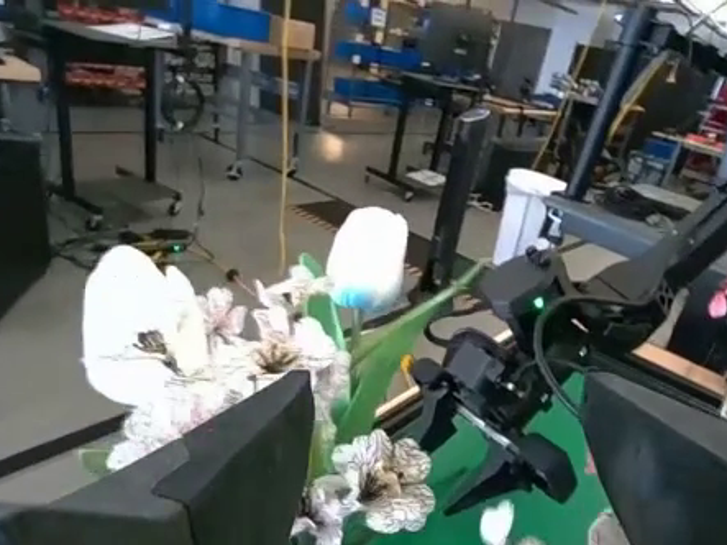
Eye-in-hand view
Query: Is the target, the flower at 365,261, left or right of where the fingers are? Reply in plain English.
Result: The flower at 365,261 is positioned to the gripper's left.
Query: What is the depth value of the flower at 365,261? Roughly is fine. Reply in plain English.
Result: Seen from the camera, the flower at 365,261 lies at a depth of 22 cm.
